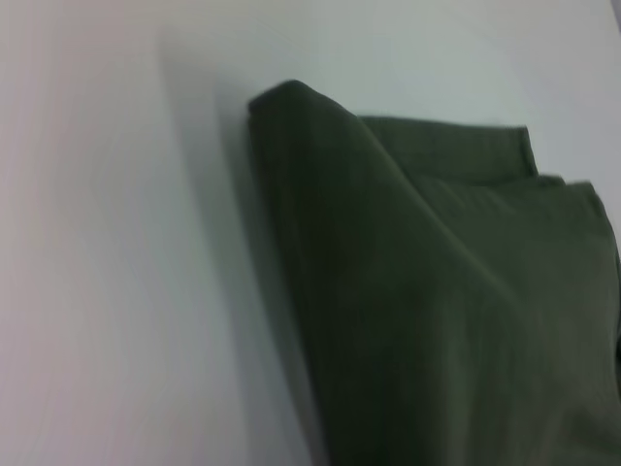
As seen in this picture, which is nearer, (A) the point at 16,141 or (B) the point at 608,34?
(A) the point at 16,141

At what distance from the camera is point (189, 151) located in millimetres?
197

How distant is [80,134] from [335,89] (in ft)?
0.423

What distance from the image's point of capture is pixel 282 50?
248 millimetres

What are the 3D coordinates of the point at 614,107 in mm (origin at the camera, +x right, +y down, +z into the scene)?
(315, -131, 605)

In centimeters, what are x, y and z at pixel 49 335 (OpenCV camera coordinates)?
(-6.3, 2.5, 14.9)

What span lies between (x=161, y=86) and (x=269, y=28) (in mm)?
70

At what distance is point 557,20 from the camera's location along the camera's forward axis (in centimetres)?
55.2

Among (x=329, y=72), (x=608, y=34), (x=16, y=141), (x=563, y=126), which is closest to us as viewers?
(x=16, y=141)

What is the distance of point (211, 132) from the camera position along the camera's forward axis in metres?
0.206

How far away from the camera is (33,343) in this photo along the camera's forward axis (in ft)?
0.478

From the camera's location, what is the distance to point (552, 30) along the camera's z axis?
534 millimetres

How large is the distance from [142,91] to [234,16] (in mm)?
64

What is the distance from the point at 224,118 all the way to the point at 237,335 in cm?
7.8

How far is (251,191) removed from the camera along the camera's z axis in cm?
21.3

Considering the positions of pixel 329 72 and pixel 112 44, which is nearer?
pixel 112 44

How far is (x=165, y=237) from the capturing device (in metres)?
0.180
